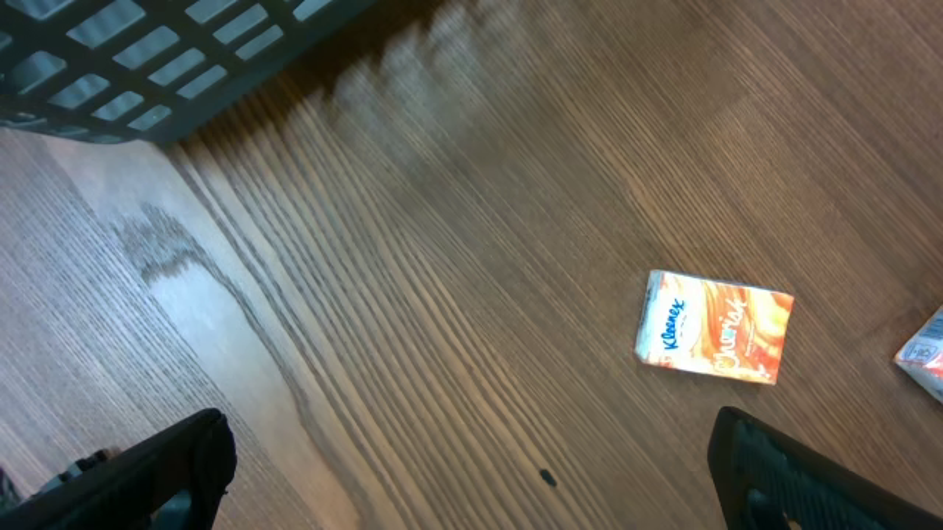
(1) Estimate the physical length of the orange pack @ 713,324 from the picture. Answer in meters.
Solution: about 0.074 meters
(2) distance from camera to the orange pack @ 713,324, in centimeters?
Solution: about 25.7 centimeters
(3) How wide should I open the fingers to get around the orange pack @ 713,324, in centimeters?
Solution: about 5.0 centimeters
